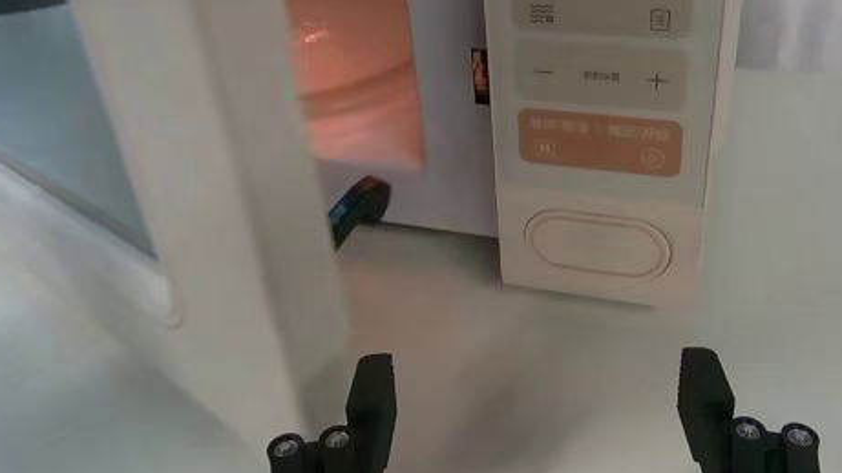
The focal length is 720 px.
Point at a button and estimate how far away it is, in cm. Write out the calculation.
Pixel: (570, 240)
Edge pixels: (527, 234), (670, 254)
Span in pixels = √((670 − 527)² + (254 − 234)²) = 144 px
Actual span ≈ 5.6 cm
Distance = focal length × actual span ÷ span in pixels = 720 × 5.6 ÷ 144 = 28.0 cm
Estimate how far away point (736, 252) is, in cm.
33.5
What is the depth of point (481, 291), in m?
0.320
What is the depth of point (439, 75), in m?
0.265
